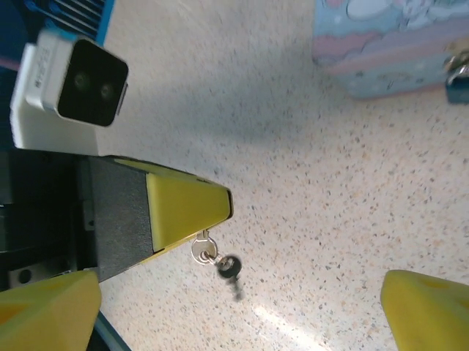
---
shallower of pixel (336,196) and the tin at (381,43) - The tin at (381,43).
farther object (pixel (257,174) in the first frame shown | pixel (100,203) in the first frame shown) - Pixel (257,174) in the first frame shown.
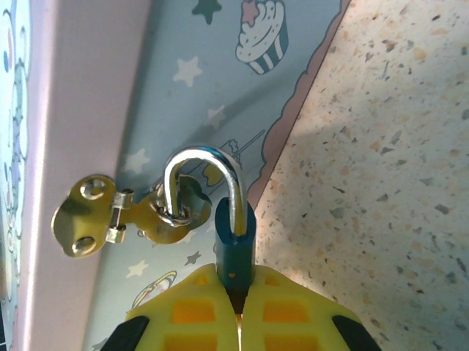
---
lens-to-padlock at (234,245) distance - 74 mm.
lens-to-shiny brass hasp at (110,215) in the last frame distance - 67 mm.
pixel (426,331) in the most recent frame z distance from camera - 73 mm.
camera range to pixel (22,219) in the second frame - 64 mm.
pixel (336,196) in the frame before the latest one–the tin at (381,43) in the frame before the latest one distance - 126 mm.
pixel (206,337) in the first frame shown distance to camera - 321 mm.
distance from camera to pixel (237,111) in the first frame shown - 344 mm.
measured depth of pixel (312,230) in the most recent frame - 96 mm.
